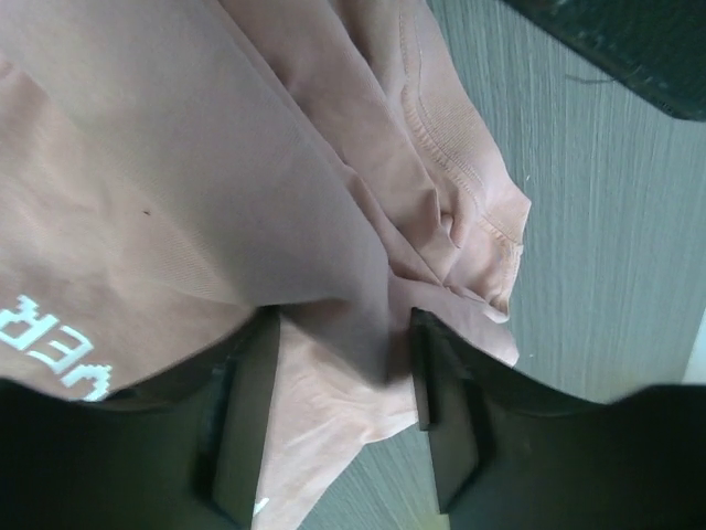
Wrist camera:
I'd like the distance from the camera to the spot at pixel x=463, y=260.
Its depth is about 23.9 cm.
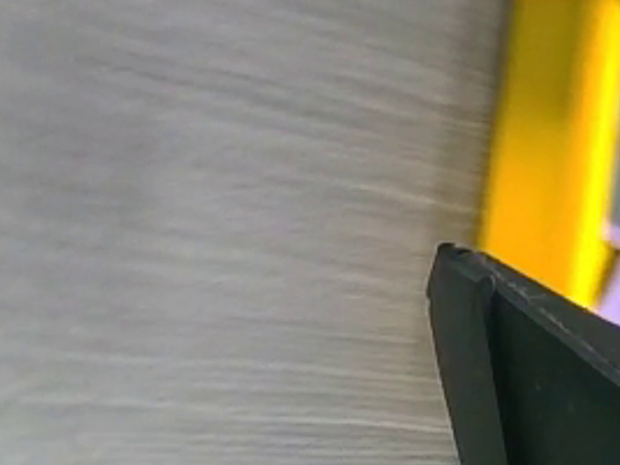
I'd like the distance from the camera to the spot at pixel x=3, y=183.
Its depth is about 27.3 cm.
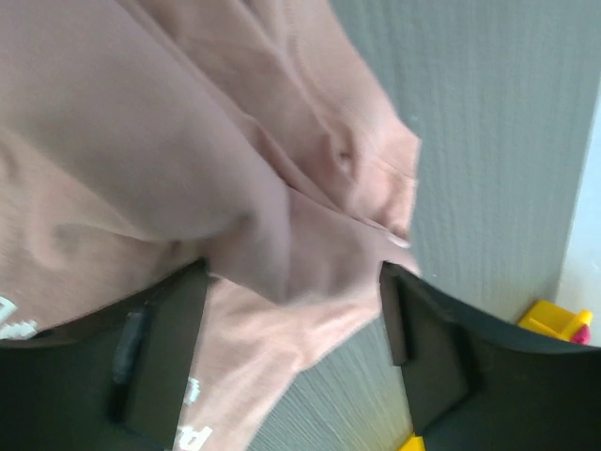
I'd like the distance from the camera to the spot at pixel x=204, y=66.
Its depth is about 13.4 cm.
